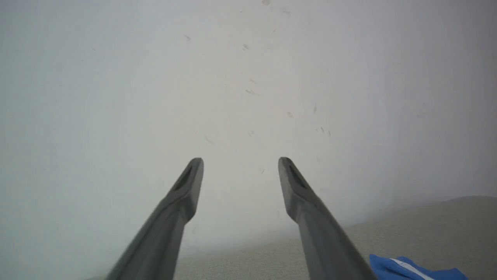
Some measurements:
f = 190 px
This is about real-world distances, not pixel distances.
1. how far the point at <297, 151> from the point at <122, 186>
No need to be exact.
409 millimeters.
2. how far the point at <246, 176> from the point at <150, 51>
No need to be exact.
336 millimeters.
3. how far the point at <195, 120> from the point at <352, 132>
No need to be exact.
378 millimeters.
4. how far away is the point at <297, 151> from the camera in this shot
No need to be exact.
461 millimeters.
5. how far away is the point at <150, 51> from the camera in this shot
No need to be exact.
367 millimeters.
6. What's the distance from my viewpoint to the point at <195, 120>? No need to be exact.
409 millimeters.
